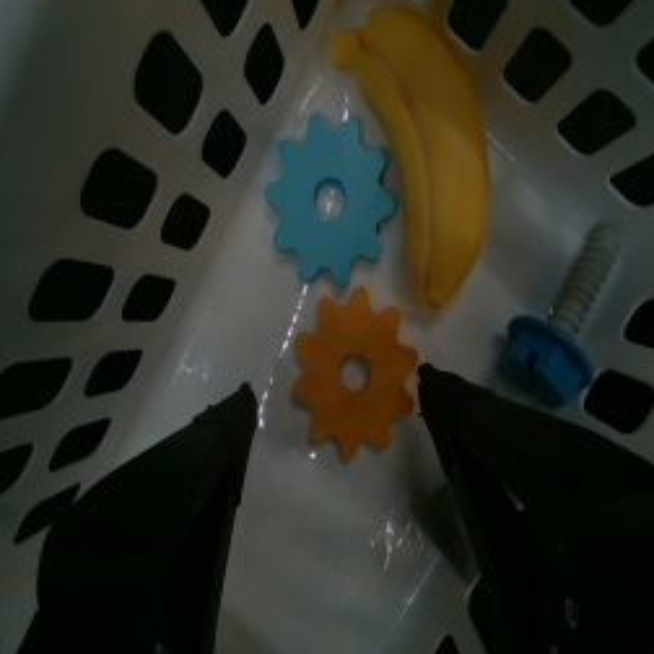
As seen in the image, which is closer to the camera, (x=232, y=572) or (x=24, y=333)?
(x=24, y=333)

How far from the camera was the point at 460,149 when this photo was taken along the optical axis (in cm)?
14.1

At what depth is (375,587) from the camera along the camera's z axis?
18.0cm

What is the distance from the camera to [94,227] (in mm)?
106

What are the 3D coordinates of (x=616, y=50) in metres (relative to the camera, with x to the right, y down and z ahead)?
(0.082, -0.059, 0.114)

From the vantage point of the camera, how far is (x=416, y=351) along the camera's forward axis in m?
0.168

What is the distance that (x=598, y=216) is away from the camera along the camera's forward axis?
16.1 cm

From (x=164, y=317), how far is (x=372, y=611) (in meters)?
0.131

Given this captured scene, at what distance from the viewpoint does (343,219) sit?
16.6 cm

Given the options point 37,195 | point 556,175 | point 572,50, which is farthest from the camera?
point 556,175

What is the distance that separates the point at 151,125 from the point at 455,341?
0.127 m

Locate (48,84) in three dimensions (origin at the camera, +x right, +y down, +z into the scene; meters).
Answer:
(-0.053, -0.034, 0.077)

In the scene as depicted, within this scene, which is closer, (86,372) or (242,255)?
(86,372)

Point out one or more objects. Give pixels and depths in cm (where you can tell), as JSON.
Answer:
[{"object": "white slotted tray", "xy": [115, 307], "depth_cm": 13.0}, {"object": "blue screw", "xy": [559, 333]}, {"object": "blue gear", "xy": [330, 195], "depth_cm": 16.9}, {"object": "orange gear", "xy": [354, 372], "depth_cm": 17.3}]

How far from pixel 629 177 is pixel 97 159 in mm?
169

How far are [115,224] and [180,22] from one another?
4.4 centimetres

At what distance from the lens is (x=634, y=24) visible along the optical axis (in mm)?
107

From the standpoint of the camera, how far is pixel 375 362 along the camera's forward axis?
6.65 inches
